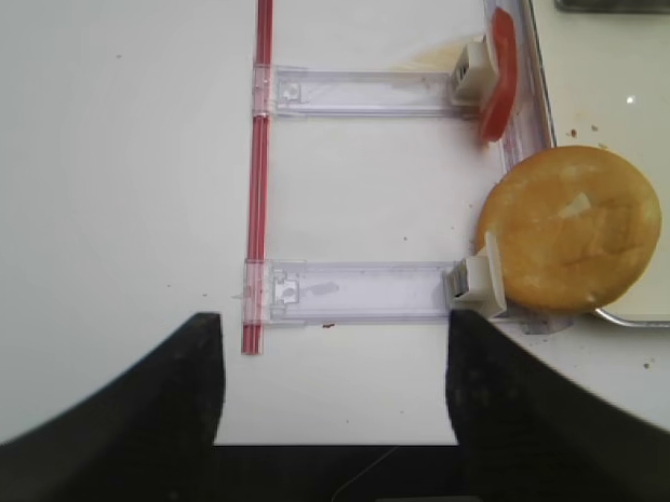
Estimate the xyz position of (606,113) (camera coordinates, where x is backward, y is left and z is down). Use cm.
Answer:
(-35.8, -18.4, -9.3)

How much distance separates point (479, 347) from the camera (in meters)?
0.099

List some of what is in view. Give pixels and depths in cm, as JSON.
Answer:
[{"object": "white block", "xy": [480, 286], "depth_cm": 27.6}]

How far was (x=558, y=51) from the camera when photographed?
0.372 metres

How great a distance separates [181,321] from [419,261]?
14.6 cm

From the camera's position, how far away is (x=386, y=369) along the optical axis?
30.7cm

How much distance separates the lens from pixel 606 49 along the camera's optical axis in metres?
0.374

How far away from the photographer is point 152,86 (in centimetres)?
35.5

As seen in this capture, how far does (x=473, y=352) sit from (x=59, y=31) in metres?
0.384

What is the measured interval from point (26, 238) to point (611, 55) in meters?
0.407

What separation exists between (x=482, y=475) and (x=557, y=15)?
0.377m

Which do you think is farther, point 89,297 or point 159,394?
point 89,297

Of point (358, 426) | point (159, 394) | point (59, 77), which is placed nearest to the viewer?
point (159, 394)

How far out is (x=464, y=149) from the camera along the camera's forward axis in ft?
1.146

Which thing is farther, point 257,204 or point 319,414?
point 257,204

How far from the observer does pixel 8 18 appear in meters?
0.368

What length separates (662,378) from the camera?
0.311 meters

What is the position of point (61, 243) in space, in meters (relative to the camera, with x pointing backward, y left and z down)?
(-0.322, 0.166, -0.005)
